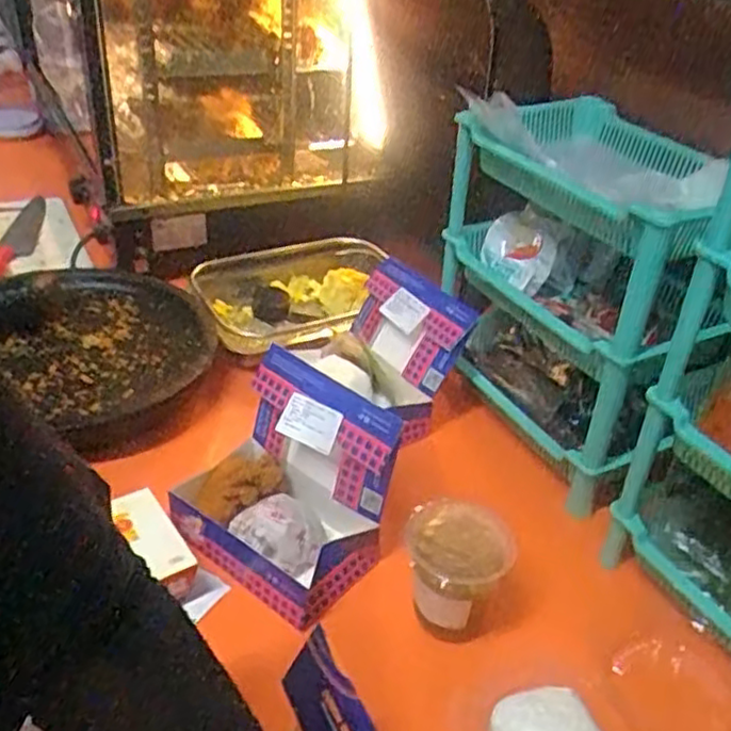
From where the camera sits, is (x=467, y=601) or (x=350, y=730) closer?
(x=350, y=730)

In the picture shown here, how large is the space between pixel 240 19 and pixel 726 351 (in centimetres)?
81.5

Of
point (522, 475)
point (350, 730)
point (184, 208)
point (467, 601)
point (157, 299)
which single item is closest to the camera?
point (350, 730)

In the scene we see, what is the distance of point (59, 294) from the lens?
0.98m

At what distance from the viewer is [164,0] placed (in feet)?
3.82

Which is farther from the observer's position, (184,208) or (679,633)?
(184,208)

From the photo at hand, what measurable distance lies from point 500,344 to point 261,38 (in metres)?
0.58

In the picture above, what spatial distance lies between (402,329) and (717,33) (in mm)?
437

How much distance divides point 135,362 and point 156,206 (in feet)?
0.98

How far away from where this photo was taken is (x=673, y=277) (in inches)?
26.63

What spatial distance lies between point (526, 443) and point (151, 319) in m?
0.50

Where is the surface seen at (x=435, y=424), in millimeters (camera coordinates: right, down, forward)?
(81, 68, 851)

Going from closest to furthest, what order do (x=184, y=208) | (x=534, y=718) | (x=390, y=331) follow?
(x=534, y=718)
(x=390, y=331)
(x=184, y=208)

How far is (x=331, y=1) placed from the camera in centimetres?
104.7

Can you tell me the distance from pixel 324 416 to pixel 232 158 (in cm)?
60.6

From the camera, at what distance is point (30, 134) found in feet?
5.12

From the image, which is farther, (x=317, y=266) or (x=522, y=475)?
(x=317, y=266)

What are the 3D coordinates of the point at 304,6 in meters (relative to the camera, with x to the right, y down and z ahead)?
(-0.094, -0.547, 1.125)

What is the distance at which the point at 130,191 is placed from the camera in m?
1.06

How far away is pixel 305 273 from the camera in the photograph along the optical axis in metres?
1.14

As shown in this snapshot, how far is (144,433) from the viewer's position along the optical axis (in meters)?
0.83

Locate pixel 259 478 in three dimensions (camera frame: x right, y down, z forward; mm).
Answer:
(-104, 111, 720)

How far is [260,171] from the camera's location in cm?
118.0
